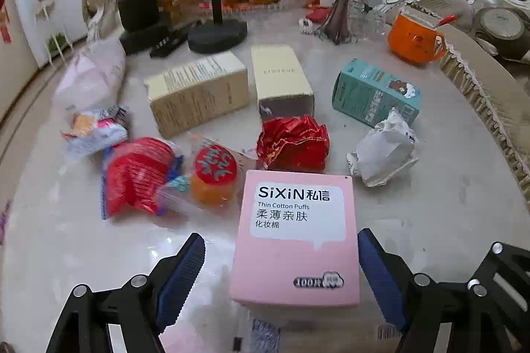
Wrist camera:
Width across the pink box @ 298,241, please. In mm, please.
61 millimetres.
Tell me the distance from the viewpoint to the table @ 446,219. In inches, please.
6.6 inches.
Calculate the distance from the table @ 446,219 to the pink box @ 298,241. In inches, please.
6.2 inches.
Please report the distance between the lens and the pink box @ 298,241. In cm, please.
10.9 centimetres.
